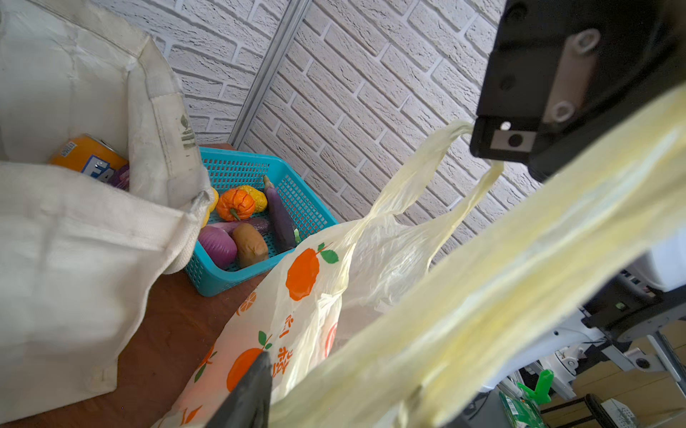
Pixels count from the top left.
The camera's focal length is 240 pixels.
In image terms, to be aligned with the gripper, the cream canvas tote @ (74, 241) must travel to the right.
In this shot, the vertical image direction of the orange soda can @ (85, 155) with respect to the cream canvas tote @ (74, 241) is up.
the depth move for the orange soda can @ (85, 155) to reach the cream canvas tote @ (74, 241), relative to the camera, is closer
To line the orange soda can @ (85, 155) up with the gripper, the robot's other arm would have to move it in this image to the right.
